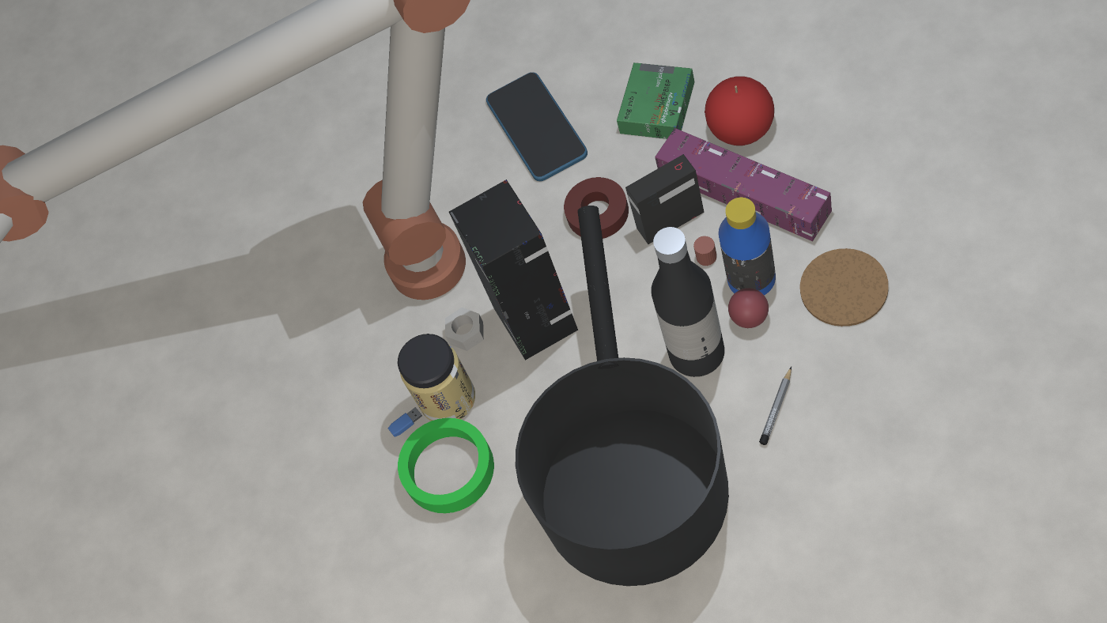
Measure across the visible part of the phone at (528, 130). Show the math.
Real span ≈ 6.9 cm
Endpoints: (511, 142), (561, 110)
Span in the image = √((561 - 511)² + (142 - 110)²) = 59 px
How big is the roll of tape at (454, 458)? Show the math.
Real span ≈ 9.8 cm
Endpoints: (406, 491), (485, 439)
Span in the image = √((485 - 406)² + (491 - 439)²) = 95 px
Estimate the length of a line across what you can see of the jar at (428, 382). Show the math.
Real span ≈ 6.0 cm
Endpoints: (410, 393), (461, 364)
Span in the image = √((461 - 410)² + (393 - 364)²) = 59 px
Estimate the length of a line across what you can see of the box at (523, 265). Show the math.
Real span ≈ 7.3 cm
Endpoints: (483, 284), (548, 254)
Span in the image = √((548 - 483)² + (284 - 254)²) = 72 px
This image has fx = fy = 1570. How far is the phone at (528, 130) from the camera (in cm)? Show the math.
Depth = focal length × real span / span in the image = 1570 × 6.9 / 59 = 183.6 cm
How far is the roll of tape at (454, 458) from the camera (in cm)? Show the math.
Depth = focal length × real span / span in the image = 1570 × 9.8 / 95 = 162.0 cm
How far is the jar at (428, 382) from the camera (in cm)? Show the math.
Depth = focal length × real span / span in the image = 1570 × 6.0 / 59 = 159.7 cm
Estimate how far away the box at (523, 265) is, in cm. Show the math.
Depth = focal length × real span / span in the image = 1570 × 7.3 / 72 = 159.2 cm
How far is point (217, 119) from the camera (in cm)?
195.8
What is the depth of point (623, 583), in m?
1.56
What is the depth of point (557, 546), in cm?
155.0
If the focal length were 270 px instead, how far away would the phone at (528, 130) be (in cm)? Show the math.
Depth = focal length × real span / span in the image = 270 × 6.9 / 59 = 31.6 cm
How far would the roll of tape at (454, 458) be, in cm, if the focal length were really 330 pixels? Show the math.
Depth = focal length × real span / span in the image = 330 × 9.8 / 95 = 34.0 cm
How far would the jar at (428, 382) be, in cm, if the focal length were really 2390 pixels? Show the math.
Depth = focal length × real span / span in the image = 2390 × 6.0 / 59 = 243.1 cm
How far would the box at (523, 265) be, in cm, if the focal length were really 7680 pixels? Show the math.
Depth = focal length × real span / span in the image = 7680 × 7.3 / 72 = 778.7 cm
